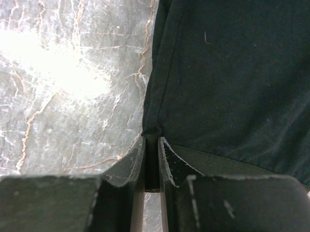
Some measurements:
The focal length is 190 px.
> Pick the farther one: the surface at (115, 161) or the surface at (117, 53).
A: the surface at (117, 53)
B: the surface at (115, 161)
B
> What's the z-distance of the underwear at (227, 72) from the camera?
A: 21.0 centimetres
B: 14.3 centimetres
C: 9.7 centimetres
B
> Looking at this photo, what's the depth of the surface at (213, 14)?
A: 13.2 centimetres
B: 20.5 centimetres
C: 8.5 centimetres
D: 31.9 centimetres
A
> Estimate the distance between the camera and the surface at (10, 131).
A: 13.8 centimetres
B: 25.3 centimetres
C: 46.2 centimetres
A
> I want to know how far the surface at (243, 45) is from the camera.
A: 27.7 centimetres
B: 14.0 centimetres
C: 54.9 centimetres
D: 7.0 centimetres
B
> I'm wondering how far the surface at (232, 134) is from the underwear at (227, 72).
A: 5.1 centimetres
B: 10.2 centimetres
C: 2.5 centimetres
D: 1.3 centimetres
A
